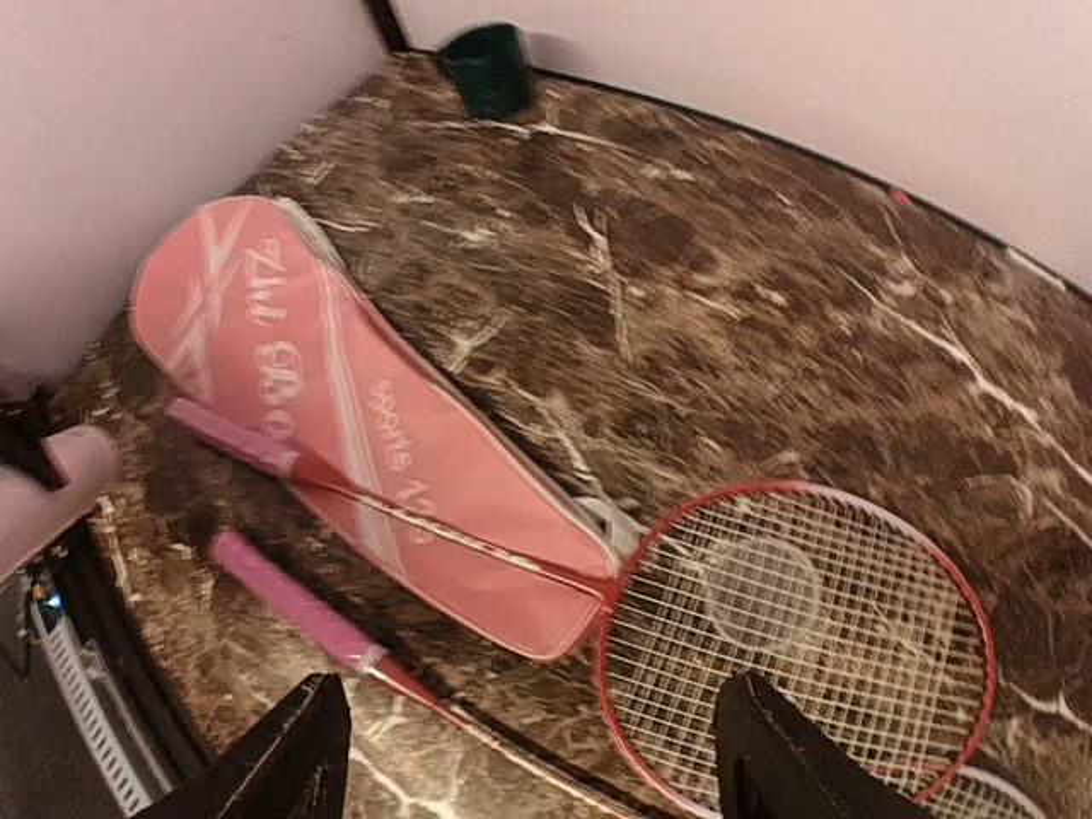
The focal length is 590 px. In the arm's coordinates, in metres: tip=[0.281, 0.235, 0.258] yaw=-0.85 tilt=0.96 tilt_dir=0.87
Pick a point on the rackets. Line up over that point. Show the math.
Rackets: at (502, 743)
Where the gripper would land: (623, 699)
Error right in the picture ≈ -0.073 m
Error up in the picture ≈ -0.027 m
Picture right, in the arm's axes = (cos(yaw), sin(yaw)) = (cos(-0.85), sin(-0.85)) = (0.660, -0.751)
Picture up, in the arm's axes = (-sin(yaw), cos(yaw)) = (0.751, 0.660)
Move = error right * picture right + error up * picture up = -0.073 * (0.660, -0.751) + (-0.027) * (0.751, 0.660) = (-0.068, 0.037) m
Target = tip + move = (0.281, 0.235) + (-0.068, 0.037) = (0.213, 0.272) m
Distance to move = sqrt((-0.068)^2 + 0.037^2) = 0.077 m
Lined up already (within 0.02 m)? 0.077 >= 0.02, so no
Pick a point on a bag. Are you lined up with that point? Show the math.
Bag: at (321, 379)
Where the gripper would land: (623, 699)
Error right in the picture ≈ -0.230 m
Error up in the picture ≈ 0.240 m
Picture right, in the arm's axes = (cos(yaw), sin(yaw)) = (cos(-0.85), sin(-0.85)) = (0.660, -0.751)
Picture up, in the arm's axes = (-sin(yaw), cos(yaw)) = (0.751, 0.660)
Move = error right * picture right + error up * picture up = -0.230 * (0.660, -0.751) + 0.240 * (0.751, 0.660) = (0.028, 0.331) m
Target = tip + move = (0.281, 0.235) + (0.028, 0.331) = (0.309, 0.566) m
Distance to move = sqrt(0.028^2 + 0.331^2) = 0.332 m
Lined up (within 0.02 m)? 0.332 >= 0.02, so no
